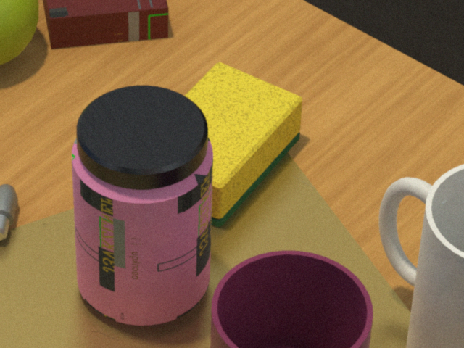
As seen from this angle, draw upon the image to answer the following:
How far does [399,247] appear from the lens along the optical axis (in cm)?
106.6

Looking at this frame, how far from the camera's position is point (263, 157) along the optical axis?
1143 millimetres

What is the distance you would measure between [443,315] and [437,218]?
0.180 ft

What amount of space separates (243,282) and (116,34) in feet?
0.945

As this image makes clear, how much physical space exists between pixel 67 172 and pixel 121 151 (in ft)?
0.556

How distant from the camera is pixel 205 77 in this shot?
46.11 inches

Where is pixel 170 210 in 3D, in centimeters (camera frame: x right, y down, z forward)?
(-3.3, 1.9, 100.5)

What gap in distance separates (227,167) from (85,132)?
133 mm

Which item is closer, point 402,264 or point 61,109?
point 402,264

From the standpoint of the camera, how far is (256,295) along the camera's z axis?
1.023 m

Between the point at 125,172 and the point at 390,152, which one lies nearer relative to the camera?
the point at 125,172

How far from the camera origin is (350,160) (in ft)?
3.849

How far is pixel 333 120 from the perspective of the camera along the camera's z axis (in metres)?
1.199

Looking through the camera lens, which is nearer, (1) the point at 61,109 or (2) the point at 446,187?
(2) the point at 446,187

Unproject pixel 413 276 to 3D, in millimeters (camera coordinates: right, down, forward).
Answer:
(101, 57, 1063)

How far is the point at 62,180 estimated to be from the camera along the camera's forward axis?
1154 mm

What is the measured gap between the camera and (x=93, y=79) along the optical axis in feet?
4.007
